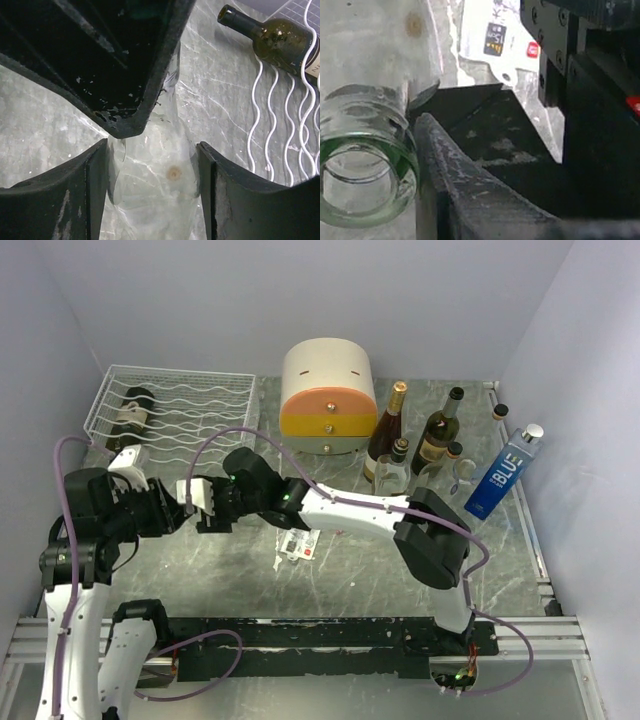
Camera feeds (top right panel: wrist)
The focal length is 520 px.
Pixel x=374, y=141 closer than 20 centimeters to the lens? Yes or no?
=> yes
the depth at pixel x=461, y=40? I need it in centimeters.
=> 40.0 centimeters
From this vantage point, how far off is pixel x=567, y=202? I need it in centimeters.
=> 16.9 centimeters
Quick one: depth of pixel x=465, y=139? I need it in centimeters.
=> 18.6 centimeters
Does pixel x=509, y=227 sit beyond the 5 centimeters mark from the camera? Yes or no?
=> yes
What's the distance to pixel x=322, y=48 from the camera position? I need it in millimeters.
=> 149 millimeters
